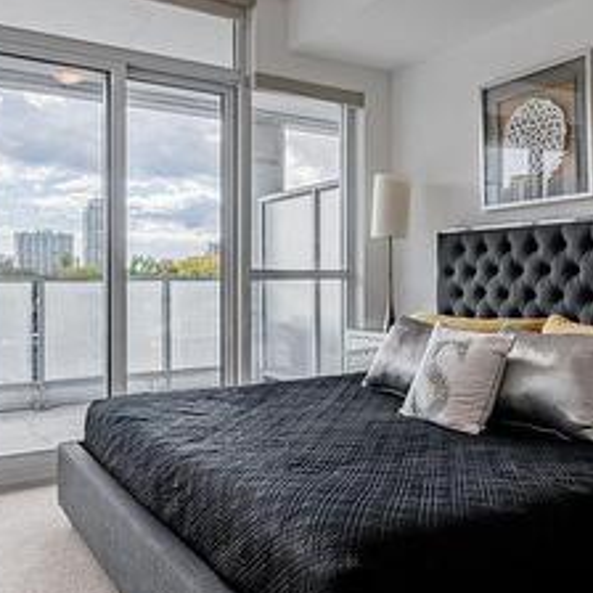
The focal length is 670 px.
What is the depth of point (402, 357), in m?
2.820
